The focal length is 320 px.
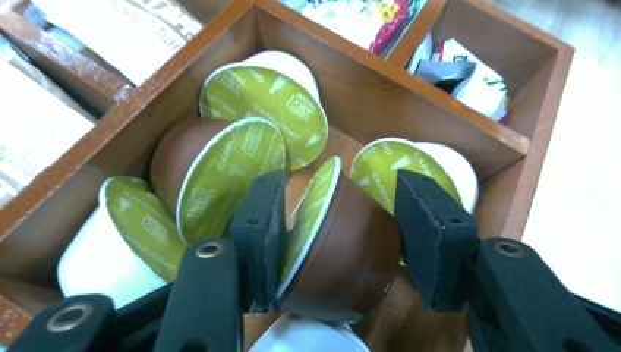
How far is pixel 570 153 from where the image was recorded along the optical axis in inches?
7.13

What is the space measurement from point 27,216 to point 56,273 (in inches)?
1.06

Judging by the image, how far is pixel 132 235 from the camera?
0.289ft

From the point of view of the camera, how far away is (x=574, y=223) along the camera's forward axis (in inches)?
6.45

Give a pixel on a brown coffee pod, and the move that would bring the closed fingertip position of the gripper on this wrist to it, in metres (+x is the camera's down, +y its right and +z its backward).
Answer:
(344,245), offset (0.009, -0.001, 0.038)

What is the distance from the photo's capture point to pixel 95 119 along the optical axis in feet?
0.388

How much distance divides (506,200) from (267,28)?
0.372 ft

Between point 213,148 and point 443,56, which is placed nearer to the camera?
point 213,148

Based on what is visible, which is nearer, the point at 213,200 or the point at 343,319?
the point at 343,319

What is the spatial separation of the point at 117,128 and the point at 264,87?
0.163 ft

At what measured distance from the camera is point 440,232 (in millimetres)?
69

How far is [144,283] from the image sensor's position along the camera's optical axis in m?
0.084

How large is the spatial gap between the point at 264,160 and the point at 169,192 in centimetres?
3.6

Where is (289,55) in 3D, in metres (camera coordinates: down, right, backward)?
(-0.052, -0.009, -0.136)

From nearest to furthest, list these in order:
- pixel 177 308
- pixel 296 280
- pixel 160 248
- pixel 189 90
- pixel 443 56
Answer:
pixel 177 308 → pixel 296 280 → pixel 160 248 → pixel 189 90 → pixel 443 56

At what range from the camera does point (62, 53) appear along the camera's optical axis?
0.105m

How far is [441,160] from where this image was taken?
4.97 inches

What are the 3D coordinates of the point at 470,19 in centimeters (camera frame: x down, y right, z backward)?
(-7.3, 7.5, -14.8)
